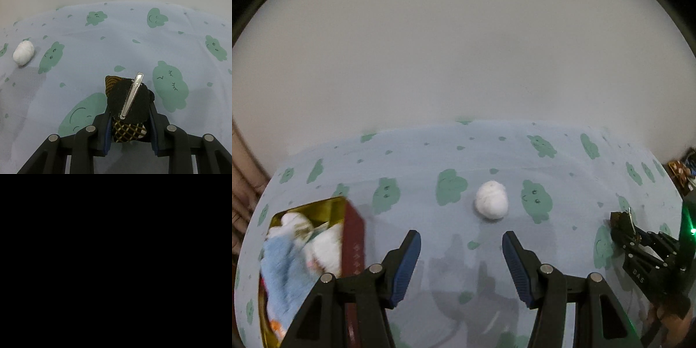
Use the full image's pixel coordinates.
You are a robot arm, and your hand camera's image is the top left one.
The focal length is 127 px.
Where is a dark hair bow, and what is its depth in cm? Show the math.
Position in the image: (130, 107)
Edges: (109, 109), (148, 105)
Apparent size = sqrt((148 - 109)^2 + (109 - 105)^2) = 39 px
True size ≈ 3.1 cm
Depth = focal length * true size / apparent size = 127 * 3.1 / 39 = 10.1 cm
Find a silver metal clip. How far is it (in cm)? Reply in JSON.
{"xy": [133, 96], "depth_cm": 9.8}
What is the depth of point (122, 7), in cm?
26.2
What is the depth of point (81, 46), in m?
0.181
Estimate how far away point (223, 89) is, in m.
0.133
